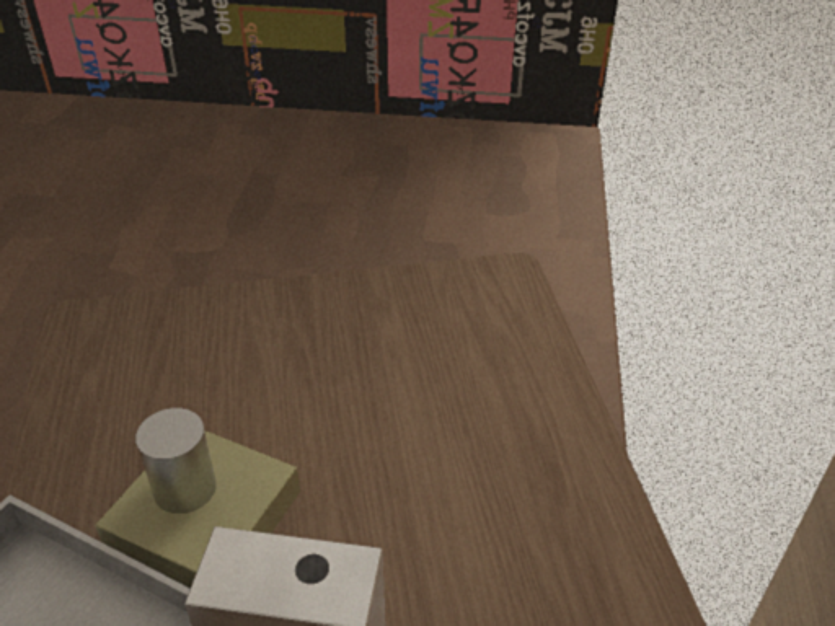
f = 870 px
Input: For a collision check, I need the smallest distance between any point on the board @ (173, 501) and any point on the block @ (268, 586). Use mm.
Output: 12
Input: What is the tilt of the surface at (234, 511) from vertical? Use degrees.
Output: 90
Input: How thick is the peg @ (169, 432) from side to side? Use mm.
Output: 29
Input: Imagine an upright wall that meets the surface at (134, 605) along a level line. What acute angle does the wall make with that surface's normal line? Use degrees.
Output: 0
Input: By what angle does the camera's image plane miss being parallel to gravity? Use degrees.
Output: 41
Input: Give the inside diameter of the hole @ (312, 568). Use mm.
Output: 13
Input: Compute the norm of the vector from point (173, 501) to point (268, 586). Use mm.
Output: 96
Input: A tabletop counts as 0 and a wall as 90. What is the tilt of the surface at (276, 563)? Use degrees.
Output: 0
